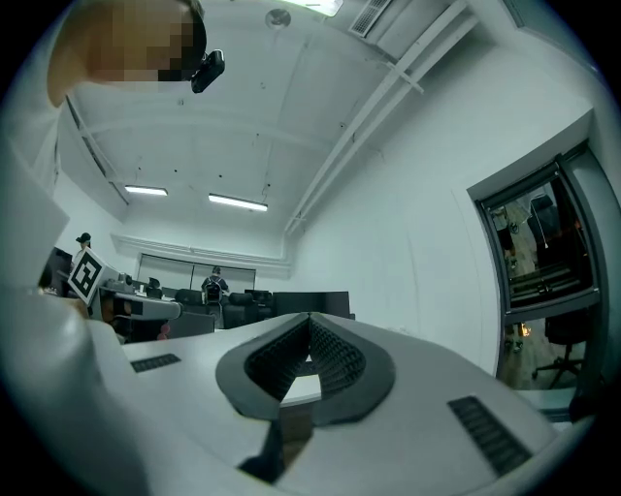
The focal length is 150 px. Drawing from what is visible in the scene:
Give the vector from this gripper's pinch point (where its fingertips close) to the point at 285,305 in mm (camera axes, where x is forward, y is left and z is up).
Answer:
(890, 173, -382)

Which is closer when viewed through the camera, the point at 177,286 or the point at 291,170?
the point at 291,170

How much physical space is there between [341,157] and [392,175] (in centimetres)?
79.2

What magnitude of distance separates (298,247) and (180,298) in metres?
2.998

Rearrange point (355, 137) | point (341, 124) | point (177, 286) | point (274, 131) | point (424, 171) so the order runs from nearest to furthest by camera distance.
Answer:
1. point (424, 171)
2. point (355, 137)
3. point (341, 124)
4. point (274, 131)
5. point (177, 286)

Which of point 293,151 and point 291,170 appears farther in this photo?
point 291,170

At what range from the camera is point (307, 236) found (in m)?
3.497

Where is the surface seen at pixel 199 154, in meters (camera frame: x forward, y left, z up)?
(2.082, 2.080, 1.693)

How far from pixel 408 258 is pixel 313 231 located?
2.227 m

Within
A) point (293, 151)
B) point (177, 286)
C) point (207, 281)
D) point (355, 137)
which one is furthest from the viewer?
point (177, 286)

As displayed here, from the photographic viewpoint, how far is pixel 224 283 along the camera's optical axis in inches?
109.73

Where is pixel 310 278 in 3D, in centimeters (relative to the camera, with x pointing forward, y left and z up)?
(295.3, -0.1, -68.8)

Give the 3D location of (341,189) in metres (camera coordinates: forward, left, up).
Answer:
(2.287, -0.493, 0.913)

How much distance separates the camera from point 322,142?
6.787 feet

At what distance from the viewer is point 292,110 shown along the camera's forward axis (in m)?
1.606

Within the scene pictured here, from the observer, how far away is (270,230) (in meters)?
4.027

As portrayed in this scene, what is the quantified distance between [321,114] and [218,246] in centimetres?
356.1

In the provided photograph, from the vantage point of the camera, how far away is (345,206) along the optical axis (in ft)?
6.922

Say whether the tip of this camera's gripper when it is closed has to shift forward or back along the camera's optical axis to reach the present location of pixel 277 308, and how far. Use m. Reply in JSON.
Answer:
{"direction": "forward", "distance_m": 0.861}

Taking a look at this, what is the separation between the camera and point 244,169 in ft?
8.343

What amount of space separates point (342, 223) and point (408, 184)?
3.673 ft

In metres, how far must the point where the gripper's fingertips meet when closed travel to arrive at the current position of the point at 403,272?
1.319

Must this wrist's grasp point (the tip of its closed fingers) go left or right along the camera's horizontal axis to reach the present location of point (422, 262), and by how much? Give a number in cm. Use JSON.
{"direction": "right", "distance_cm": 87.6}

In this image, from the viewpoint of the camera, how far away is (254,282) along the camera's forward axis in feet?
12.762

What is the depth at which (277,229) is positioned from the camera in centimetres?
412.6

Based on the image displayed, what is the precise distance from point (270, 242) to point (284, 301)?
10.226ft
